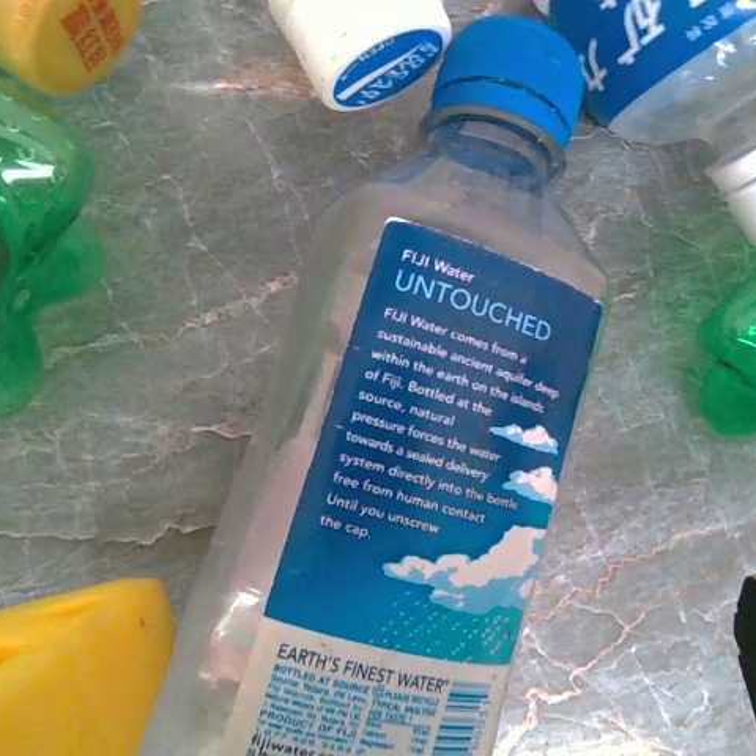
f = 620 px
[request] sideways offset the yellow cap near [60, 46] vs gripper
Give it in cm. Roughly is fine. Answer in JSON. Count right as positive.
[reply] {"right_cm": -7}
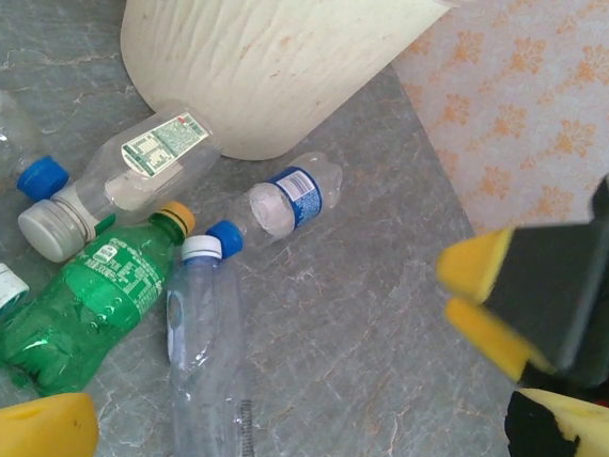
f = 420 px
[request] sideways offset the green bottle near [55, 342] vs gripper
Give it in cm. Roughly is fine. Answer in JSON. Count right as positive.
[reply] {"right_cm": -14}
